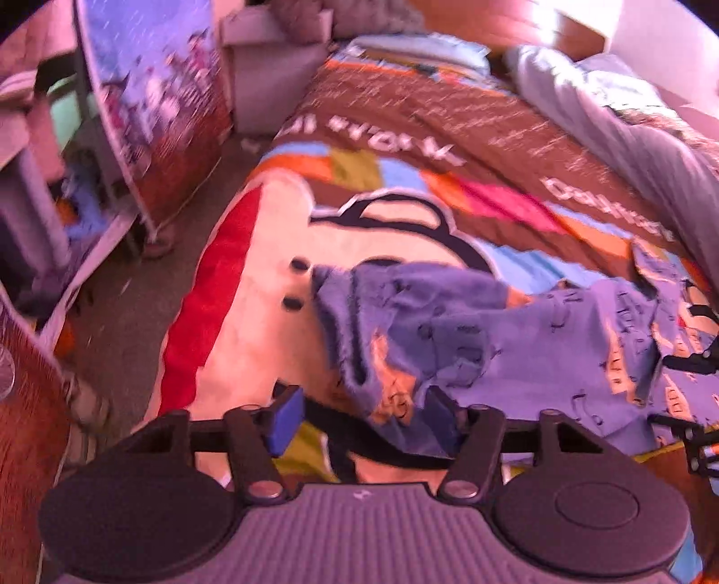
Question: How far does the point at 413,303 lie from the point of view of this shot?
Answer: 21.2 cm.

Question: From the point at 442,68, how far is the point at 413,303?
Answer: 134.1 cm.

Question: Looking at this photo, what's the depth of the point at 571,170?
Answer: 58.4 cm.

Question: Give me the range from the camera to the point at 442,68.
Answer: 107.1 cm.

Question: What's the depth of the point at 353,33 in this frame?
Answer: 97.1 cm.

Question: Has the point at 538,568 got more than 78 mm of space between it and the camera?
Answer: No.

